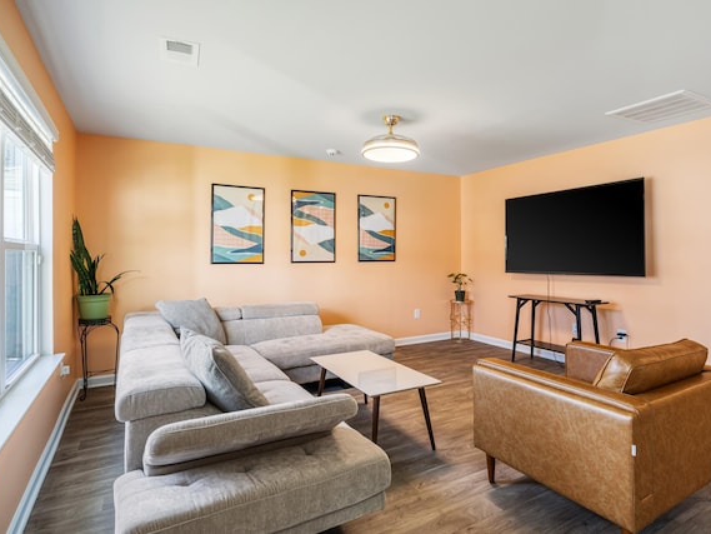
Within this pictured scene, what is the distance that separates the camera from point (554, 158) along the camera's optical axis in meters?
4.62

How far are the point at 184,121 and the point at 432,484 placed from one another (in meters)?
3.39

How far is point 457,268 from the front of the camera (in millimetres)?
5973

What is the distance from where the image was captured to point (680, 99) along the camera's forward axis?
9.64 feet

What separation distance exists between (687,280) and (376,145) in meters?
3.03

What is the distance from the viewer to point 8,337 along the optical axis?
7.62ft

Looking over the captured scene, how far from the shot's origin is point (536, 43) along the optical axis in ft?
7.33

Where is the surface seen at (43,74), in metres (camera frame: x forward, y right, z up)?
(2.54, -1.94, 1.19)

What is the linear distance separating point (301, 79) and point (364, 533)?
265cm

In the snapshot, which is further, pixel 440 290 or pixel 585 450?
pixel 440 290

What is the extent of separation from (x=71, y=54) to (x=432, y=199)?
434 centimetres

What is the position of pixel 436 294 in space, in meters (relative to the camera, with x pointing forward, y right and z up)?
(5.80, 1.18, -0.40)

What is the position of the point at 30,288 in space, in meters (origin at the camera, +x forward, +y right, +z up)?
(2.74, -2.17, -0.14)

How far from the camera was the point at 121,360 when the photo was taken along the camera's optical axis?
7.46 feet

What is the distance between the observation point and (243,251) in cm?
450

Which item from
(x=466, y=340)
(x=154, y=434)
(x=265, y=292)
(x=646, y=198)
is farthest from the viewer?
(x=466, y=340)

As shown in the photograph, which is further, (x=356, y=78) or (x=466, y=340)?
(x=466, y=340)

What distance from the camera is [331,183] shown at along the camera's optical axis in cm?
500

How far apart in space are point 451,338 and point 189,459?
4862mm

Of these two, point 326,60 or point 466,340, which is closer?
point 326,60

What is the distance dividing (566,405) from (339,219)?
148 inches

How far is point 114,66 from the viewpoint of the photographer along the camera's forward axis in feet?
8.39

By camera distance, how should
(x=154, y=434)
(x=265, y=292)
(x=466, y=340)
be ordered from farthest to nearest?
(x=466, y=340) > (x=265, y=292) > (x=154, y=434)
